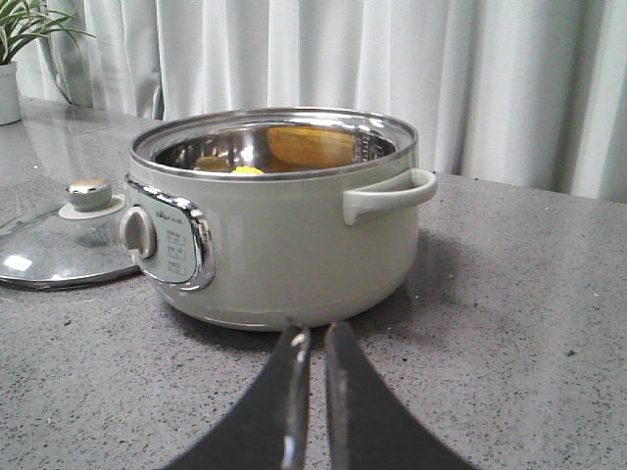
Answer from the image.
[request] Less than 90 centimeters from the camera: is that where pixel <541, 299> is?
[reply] yes
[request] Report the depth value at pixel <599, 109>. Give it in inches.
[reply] 23.2
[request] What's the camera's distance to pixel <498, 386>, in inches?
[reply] 12.5
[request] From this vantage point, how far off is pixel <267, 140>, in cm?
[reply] 50.0
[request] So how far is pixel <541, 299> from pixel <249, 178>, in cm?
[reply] 27.7
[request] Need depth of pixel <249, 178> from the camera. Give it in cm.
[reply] 30.0
